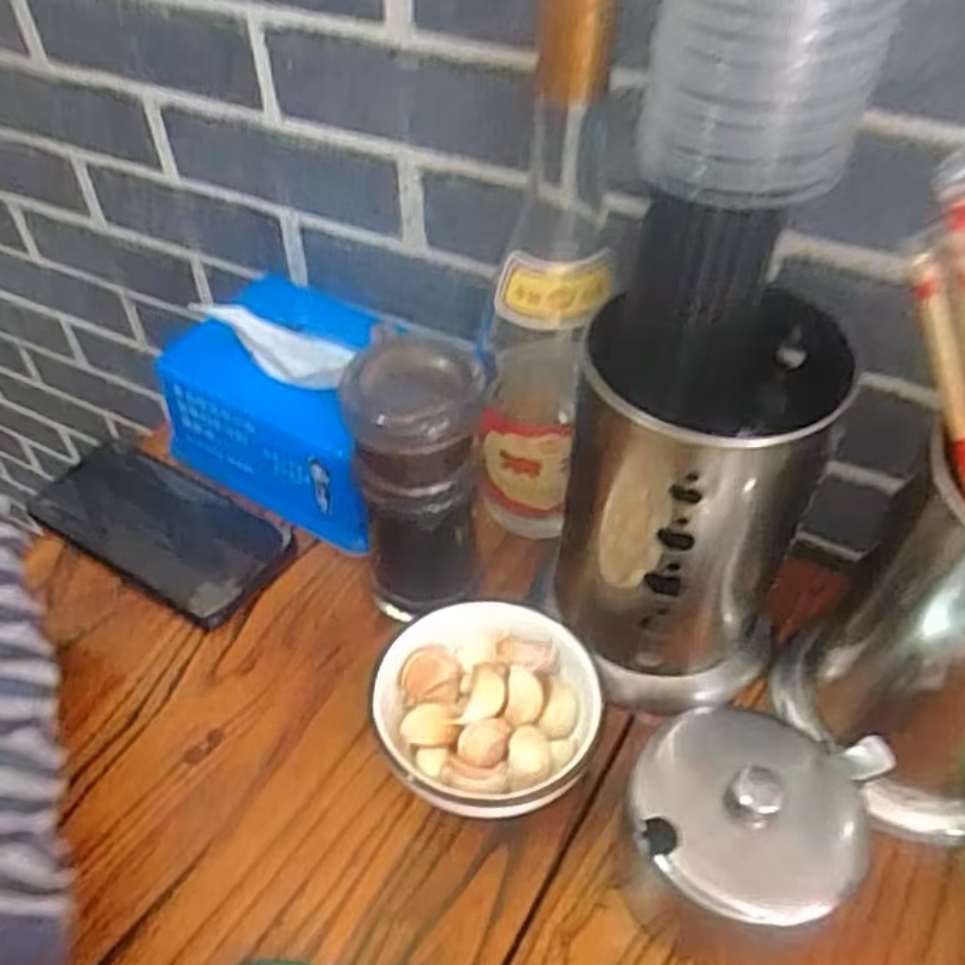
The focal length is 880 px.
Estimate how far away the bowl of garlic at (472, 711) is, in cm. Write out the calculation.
Edges: (369, 711), (603, 711)
Real span ≈ 10.4 cm
Span in pixels = 603 − 369 = 234 px
Depth = focal length × real span ÷ span in pixels = 880 × 10.4 ÷ 234 = 39.1 cm
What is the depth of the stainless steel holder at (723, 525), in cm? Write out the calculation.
Edges: (771, 286), (707, 706)
Real span ≈ 18.5 cm
Span in pixels = √((771 − 707)² + (706 − 286)²) = 425 px
Depth = focal length × real span ÷ span in pixels = 880 × 18.5 ÷ 425 = 38.3 cm
